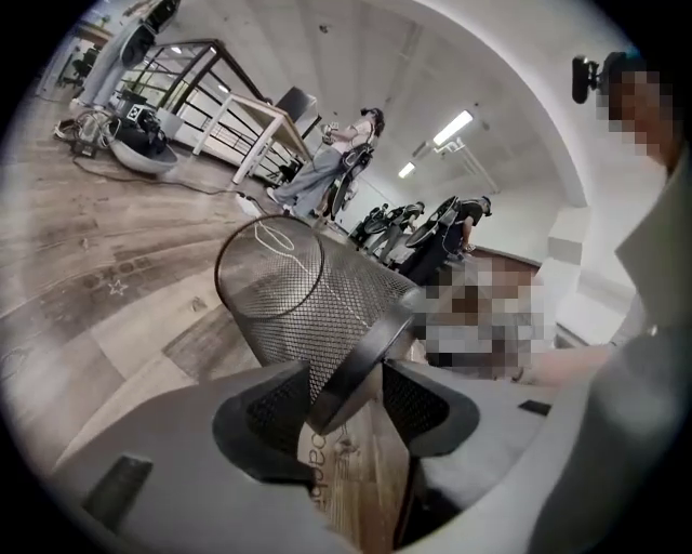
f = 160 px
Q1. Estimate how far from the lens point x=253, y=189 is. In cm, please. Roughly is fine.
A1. I'd estimate 145cm.

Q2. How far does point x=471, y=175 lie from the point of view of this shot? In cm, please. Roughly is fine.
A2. The depth is 257cm.

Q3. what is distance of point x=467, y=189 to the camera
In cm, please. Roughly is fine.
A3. 346cm or so.

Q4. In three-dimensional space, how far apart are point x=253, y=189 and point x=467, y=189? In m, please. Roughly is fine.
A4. Straight line: 4.86m.

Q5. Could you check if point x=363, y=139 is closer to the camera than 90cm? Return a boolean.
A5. False

